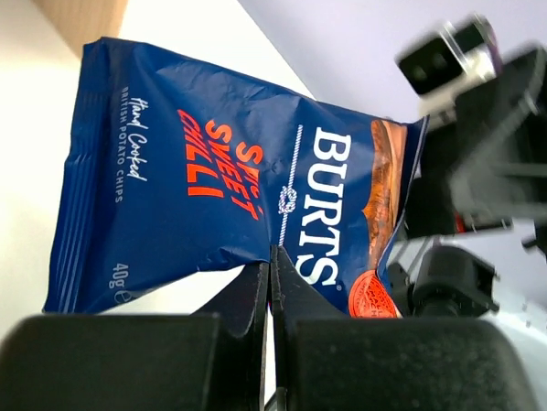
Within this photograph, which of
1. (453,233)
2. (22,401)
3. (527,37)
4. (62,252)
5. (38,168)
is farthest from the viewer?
(527,37)

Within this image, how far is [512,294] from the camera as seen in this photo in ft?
1.235

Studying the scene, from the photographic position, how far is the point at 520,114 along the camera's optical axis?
0.622ft

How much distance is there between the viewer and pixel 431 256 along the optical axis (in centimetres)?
40.6

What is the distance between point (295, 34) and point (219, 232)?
0.687m

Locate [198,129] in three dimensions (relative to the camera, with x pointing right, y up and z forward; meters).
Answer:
(-0.032, 0.032, 0.153)

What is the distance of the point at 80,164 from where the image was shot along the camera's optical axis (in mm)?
138

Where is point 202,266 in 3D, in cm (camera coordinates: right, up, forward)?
(-2.3, -2.0, 11.5)

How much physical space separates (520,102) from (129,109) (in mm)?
197

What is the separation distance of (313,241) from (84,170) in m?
0.097

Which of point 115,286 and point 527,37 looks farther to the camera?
point 527,37

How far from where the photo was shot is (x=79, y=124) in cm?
14.7

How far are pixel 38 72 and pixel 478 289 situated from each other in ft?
1.695

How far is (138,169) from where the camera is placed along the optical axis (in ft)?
0.431

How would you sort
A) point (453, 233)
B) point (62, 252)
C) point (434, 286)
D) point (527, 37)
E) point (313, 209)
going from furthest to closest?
point (527, 37) → point (434, 286) → point (453, 233) → point (313, 209) → point (62, 252)

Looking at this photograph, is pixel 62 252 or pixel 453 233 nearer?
pixel 62 252

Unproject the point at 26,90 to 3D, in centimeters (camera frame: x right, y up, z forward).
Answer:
(-25.0, 11.6, 36.1)

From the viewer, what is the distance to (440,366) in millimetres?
32

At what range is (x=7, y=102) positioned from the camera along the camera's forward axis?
13.53 inches

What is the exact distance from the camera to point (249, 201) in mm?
143

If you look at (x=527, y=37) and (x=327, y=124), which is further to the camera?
(x=527, y=37)

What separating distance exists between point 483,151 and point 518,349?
28.5cm

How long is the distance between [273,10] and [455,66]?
0.550 meters
